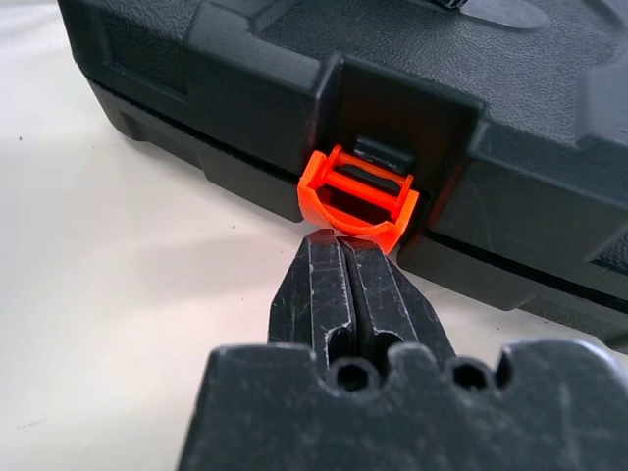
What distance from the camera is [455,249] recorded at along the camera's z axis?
0.113 metres

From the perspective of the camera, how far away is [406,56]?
10.0 centimetres

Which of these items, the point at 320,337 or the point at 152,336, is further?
the point at 152,336

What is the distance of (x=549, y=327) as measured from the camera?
12.7cm

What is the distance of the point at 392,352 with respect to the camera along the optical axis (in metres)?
0.055

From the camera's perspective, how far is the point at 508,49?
10.6 cm

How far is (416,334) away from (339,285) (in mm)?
16

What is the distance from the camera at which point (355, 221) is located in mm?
102

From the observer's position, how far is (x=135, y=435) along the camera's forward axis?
0.100m

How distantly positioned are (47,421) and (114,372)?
0.019 metres

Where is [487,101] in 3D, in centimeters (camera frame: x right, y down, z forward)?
(4.1, -3.0, 9.0)

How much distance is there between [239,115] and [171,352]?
7.1cm

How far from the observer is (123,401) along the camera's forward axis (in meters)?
0.104

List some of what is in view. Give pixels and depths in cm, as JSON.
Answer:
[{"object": "orange latch", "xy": [357, 191], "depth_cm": 9.8}]

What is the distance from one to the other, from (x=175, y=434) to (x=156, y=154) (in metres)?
0.102

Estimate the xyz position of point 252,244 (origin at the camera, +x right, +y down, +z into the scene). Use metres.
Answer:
(-0.020, 0.004, 0.134)

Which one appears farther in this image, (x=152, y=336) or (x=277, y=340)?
(x=152, y=336)

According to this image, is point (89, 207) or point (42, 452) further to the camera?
point (89, 207)
